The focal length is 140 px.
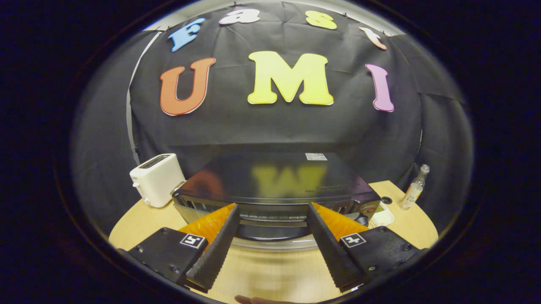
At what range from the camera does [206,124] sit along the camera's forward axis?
1.632 feet

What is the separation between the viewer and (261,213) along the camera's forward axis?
0.552ft

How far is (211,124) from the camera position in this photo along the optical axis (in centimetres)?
49.9

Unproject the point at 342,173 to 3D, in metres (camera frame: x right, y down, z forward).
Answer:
(0.131, 0.034, 0.237)

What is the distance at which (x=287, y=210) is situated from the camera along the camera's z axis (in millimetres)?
166

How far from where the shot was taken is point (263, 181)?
0.218 m

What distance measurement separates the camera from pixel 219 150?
0.527 meters

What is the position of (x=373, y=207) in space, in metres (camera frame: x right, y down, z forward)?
(0.153, 0.087, 0.158)

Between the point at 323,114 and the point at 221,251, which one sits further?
the point at 323,114

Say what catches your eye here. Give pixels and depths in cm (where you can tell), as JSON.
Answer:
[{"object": "white slot toaster", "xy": [156, 179], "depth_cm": 32.7}, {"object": "light wooden table", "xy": [139, 219]}, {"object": "small clear bottle", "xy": [414, 187]}, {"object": "wire rack", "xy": [274, 215]}, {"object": "small white dish", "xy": [383, 217]}, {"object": "black toaster oven", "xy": [274, 177], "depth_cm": 23.1}]

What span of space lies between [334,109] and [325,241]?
0.545m

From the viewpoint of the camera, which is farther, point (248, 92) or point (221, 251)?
point (248, 92)

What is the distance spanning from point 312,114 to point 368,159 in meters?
0.377

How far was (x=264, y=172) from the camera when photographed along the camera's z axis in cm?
24.9

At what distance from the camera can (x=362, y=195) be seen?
16.7cm

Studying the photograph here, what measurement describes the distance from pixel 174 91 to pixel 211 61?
0.231 meters

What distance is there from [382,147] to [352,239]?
0.709 meters

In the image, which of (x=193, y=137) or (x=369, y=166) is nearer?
(x=193, y=137)
